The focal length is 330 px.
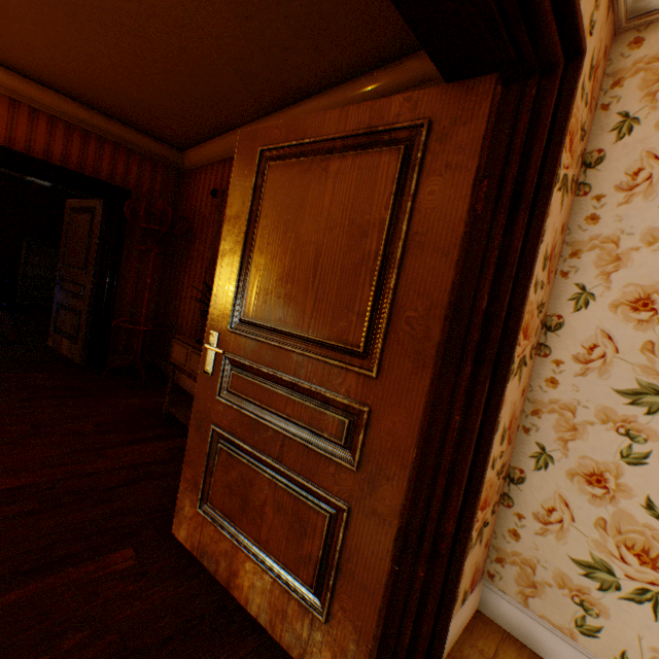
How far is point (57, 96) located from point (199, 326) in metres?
2.98

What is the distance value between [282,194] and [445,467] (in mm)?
1317

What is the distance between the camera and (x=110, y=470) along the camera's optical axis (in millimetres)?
2348

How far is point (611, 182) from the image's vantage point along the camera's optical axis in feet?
5.05

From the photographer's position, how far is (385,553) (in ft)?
3.78

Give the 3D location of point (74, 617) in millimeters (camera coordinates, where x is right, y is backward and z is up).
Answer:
(-1042, -1347, -1176)

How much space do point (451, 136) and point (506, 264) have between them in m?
0.46

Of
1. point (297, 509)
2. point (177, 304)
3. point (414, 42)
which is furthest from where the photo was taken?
point (177, 304)

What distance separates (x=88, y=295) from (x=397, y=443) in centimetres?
494

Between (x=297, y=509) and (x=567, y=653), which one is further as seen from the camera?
(x=567, y=653)

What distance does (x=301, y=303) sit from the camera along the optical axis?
1.42 meters

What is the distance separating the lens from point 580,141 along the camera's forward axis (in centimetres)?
151

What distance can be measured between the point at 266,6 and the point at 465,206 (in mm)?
2090

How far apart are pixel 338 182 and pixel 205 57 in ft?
7.54

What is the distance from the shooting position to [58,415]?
9.79 feet

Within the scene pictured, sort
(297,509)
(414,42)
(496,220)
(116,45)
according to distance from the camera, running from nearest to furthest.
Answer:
(496,220)
(297,509)
(414,42)
(116,45)

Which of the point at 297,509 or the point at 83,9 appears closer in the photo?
the point at 297,509

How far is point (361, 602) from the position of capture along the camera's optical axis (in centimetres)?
120

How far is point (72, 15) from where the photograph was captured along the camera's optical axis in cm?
247

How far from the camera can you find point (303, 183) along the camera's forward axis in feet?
4.75

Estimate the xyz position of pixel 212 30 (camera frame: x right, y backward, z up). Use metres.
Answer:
(-0.83, -2.35, 2.13)

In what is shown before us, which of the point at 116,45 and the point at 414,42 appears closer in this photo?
the point at 414,42

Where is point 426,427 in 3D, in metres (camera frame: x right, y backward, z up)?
(0.34, -1.15, -0.34)
